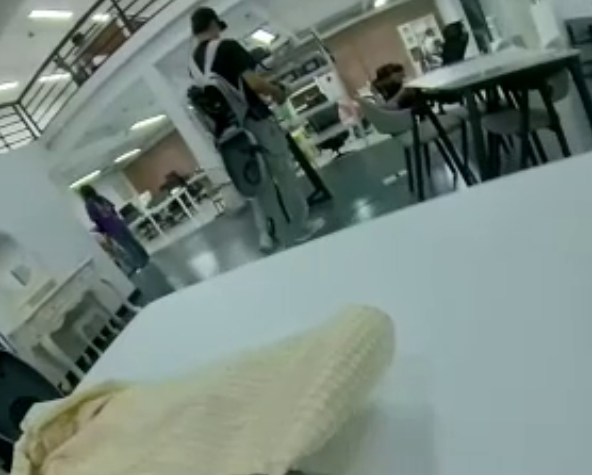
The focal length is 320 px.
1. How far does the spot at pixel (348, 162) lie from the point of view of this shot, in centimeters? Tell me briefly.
Along the camera's viewing axis, the spot at pixel (348, 162) is 423.7 centimeters out.
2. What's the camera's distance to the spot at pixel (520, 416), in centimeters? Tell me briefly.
The z-distance from the camera to the spot at pixel (520, 416) is 13.4 centimeters.
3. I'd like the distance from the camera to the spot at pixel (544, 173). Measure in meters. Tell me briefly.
The spot at pixel (544, 173) is at a depth of 0.351 meters.
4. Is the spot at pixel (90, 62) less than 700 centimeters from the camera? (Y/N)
Y
